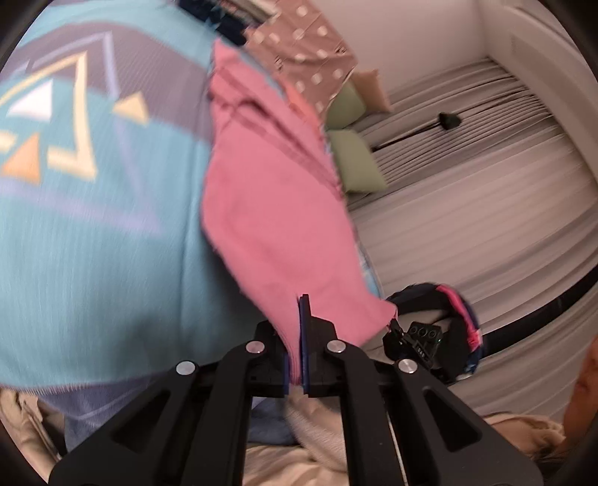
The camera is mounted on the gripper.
Given the spot at pixel (485, 196) and the pink garment at (269, 209), return the one farther from the camera.
The spot at pixel (485, 196).
Quick one: the brown polka-dot cloth at (310, 64) or the spot at pixel (323, 374), which is farther out from the camera?
The brown polka-dot cloth at (310, 64).
Camera-to-spot at pixel (298, 180) range (millimetres)? No need to be exact.
335mm.
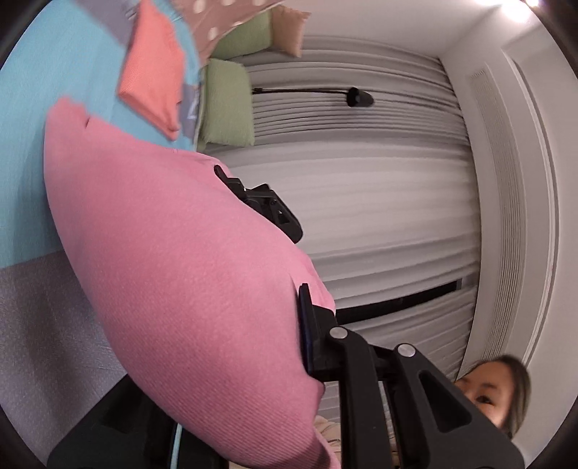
Given the spot at pixel (364, 303) and the spot at pixel (247, 106), return the one farther from the camera.
The spot at pixel (364, 303).
Camera-to-spot at pixel (320, 203) range (millimetres)? No need to be exact.
1324mm.
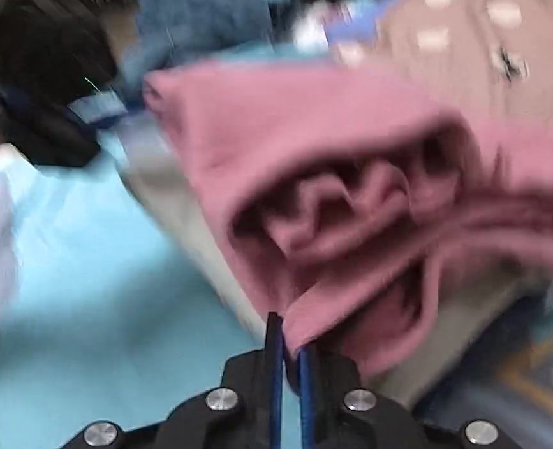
Given the spot at pixel (218, 27) and the folded pink garment at (388, 176), return the one farther from the camera.
The spot at pixel (218, 27).
Camera-to-blue bed cover at (108, 278) range (millimetres)? No need to be exact.
343mm.
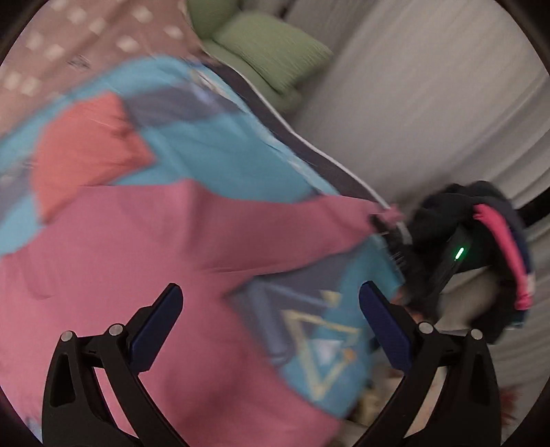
Given the pink cloth at (137, 248) and the yellow triangle at (323, 350), return the one farther from the camera.
The yellow triangle.
Camera-to-blue patterned cover at (213, 158) range (millimetres)? No need to be exact.
341mm.
